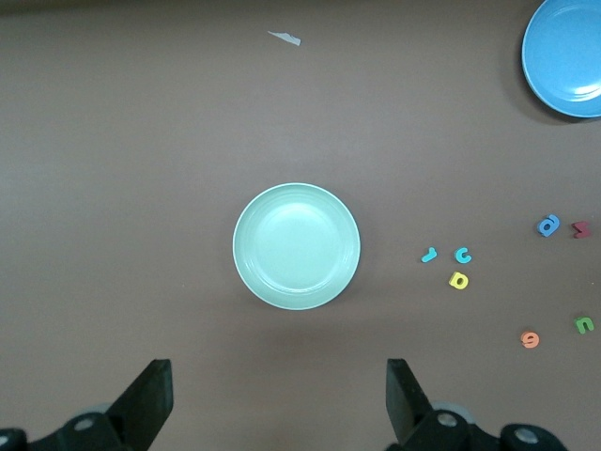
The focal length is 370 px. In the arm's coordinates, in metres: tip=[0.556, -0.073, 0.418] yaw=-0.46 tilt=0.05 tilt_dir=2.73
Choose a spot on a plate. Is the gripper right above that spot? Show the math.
Plate: pixel (297, 244)
Going straight down, the gripper lands at: (309, 244)
Gap right in the image ≈ -0.019 m
Gap up in the image ≈ 0.001 m
Image right, in the arm's axes = (cos(yaw), sin(yaw)) = (cos(-0.46), sin(-0.46)) = (0.896, -0.444)
Image up, in the arm's axes = (-sin(yaw), cos(yaw)) = (0.444, 0.896)
Move = gap right × image right + gap up × image up = -0.019 × (0.896, -0.444) + 0.001 × (0.444, 0.896) = (-0.017, 0.009) m
New position = tip + move = (0.556, -0.073) + (-0.017, 0.009) = (0.539, -0.064) m
Distance to move = √((-0.017)² + 0.009²) = 0.019 m
Lined up (within 0.02 m)? 0.019 < 0.02, so yes
